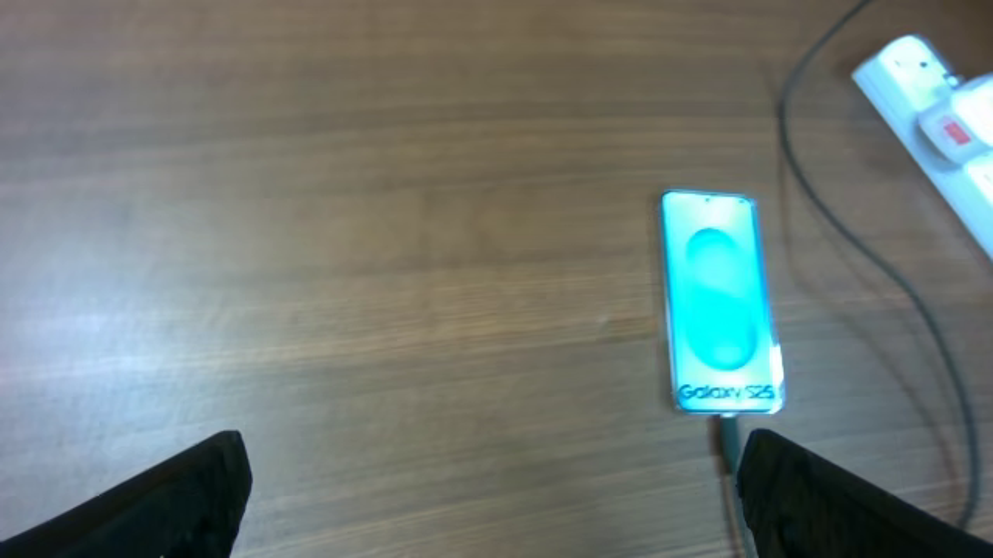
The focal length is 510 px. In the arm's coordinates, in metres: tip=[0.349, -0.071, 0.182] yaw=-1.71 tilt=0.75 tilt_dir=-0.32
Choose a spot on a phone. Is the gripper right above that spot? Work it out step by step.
Phone: pixel (725, 357)
Going straight down, the gripper lands at: (434, 434)
Offset right in the image: about 0.182 m
Offset up in the image: about 0.049 m
Image right, in the arm's axes = (cos(yaw), sin(yaw)) = (cos(-1.71), sin(-1.71)) = (-0.139, -0.990)
Image up, in the arm's axes = (-sin(yaw), cos(yaw)) = (0.990, -0.139)
Move = offset right * image right + offset up * image up = 0.182 * (-0.139, -0.990) + 0.049 * (0.990, -0.139) = (0.023, -0.187) m
New position = tip + move = (0.349, -0.071) + (0.023, -0.187) = (0.372, -0.258) m
Length of the move = sqrt(0.023^2 + (-0.187)^2) = 0.188 m
Lined up (within 0.02 m)? 0.188 >= 0.02, so no
